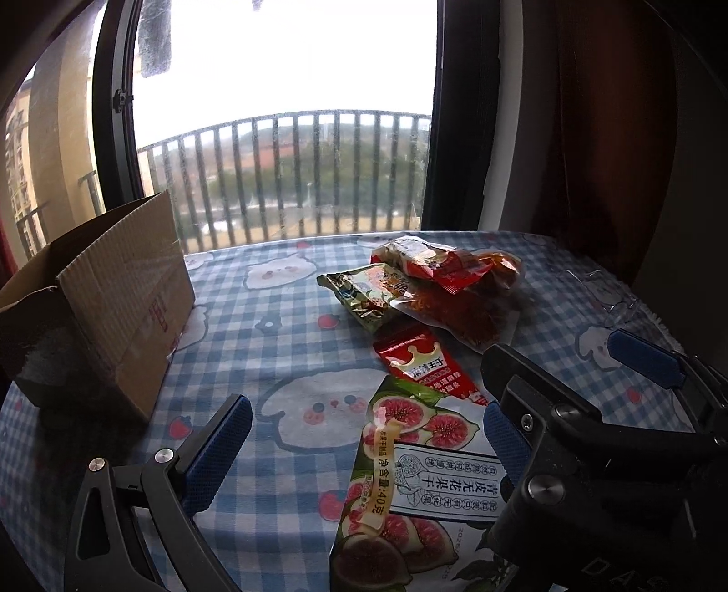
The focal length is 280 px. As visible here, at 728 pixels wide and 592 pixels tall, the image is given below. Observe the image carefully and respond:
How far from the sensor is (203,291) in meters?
0.335

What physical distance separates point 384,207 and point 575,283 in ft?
1.559

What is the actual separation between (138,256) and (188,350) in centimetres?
11.4

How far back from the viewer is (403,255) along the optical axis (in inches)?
12.25

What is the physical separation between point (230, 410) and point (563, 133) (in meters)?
0.612

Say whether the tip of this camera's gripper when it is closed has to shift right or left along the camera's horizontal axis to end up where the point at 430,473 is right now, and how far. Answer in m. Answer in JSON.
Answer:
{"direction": "right", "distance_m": 0.038}

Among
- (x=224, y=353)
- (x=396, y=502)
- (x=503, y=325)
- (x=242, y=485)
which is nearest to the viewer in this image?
(x=396, y=502)

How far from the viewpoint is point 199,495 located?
0.199 ft

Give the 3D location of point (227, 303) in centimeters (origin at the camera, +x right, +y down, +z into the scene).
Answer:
(-17.3, -1.7, 31.4)

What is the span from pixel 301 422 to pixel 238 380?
7.5 centimetres

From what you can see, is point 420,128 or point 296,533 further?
point 420,128

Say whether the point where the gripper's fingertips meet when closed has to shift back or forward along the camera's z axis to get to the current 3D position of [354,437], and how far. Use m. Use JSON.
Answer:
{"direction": "forward", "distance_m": 0.065}

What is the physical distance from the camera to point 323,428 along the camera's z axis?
0.657ft

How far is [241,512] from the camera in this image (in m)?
0.142

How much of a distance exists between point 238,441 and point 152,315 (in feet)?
0.645

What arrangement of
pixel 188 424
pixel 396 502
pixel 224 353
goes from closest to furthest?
pixel 396 502
pixel 188 424
pixel 224 353

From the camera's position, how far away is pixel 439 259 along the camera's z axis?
0.949 ft

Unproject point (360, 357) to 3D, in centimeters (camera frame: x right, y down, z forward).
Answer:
(-0.7, 3.7, 25.9)

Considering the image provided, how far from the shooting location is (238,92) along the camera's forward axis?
40.7 cm

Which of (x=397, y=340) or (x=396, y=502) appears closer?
(x=396, y=502)

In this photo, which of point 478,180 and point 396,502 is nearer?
point 396,502

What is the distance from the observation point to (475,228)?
642 millimetres

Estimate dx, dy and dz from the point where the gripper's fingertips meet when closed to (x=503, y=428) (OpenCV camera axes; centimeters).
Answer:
(4.3, 0.1, -5.3)

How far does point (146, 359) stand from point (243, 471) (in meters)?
0.132

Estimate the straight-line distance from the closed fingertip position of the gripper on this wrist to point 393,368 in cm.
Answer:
11.3

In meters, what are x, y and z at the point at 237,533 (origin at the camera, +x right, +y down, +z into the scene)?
(-0.086, 0.142, 0.129)

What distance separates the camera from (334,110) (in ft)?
1.605
